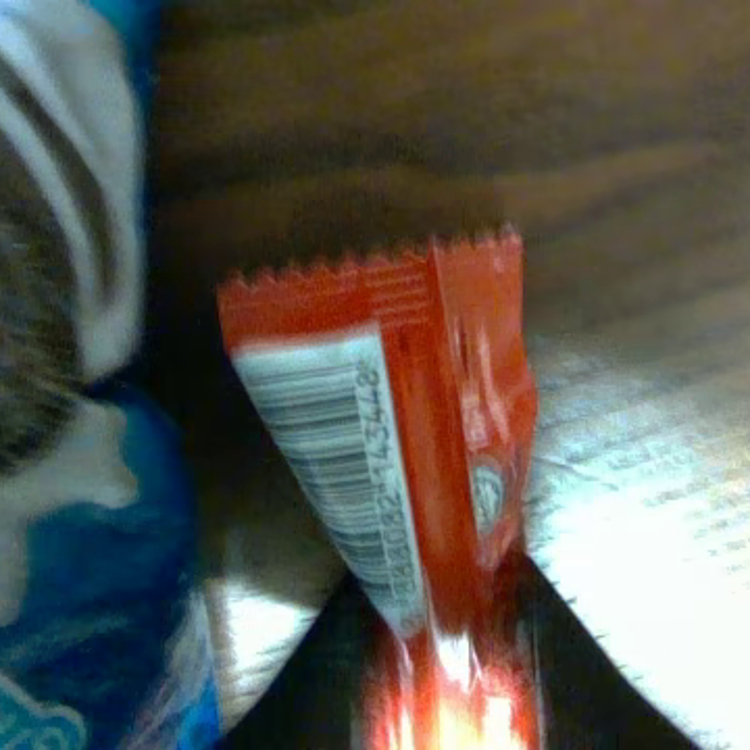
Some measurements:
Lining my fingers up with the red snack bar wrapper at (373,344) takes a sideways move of 0.2 in left.
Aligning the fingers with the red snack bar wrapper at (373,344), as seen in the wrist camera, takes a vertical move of 1.7 in up.
